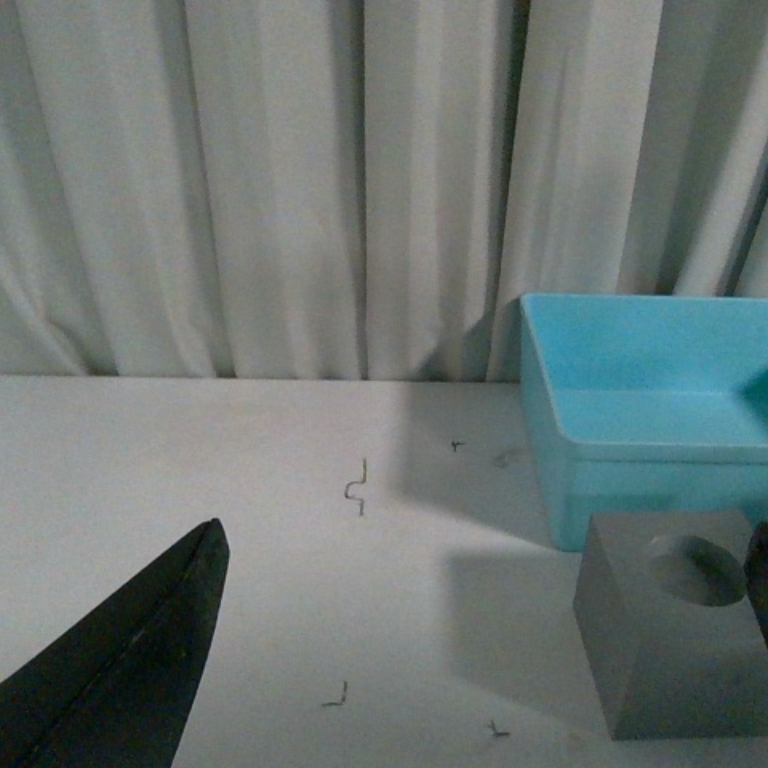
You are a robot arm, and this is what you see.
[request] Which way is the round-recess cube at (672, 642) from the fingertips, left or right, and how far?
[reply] right 11.1 centimetres
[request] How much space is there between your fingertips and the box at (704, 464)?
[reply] ~34.2 centimetres
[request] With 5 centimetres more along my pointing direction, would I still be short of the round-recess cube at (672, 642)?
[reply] yes
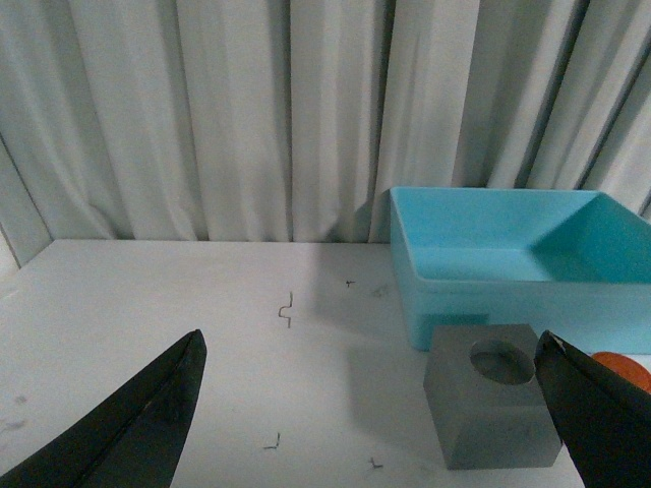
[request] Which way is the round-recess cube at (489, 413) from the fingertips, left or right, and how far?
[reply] right 11.2 centimetres
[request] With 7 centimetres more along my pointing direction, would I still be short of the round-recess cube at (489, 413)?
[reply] yes
